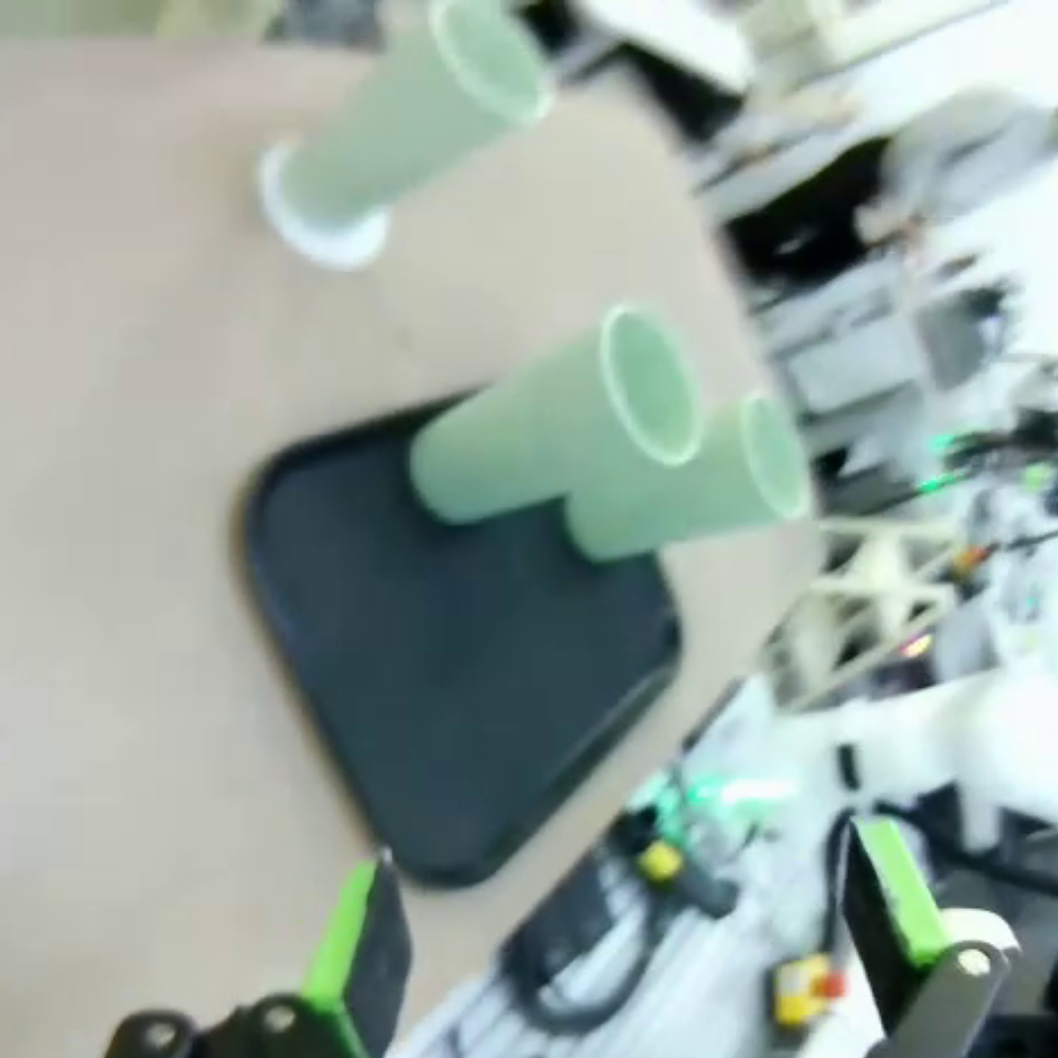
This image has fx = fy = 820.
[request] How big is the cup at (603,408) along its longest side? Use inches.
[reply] Maybe 6.9 inches.
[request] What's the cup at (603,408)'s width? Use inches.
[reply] My estimate is 2.8 inches.
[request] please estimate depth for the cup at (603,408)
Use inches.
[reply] I'd estimate 15.5 inches.
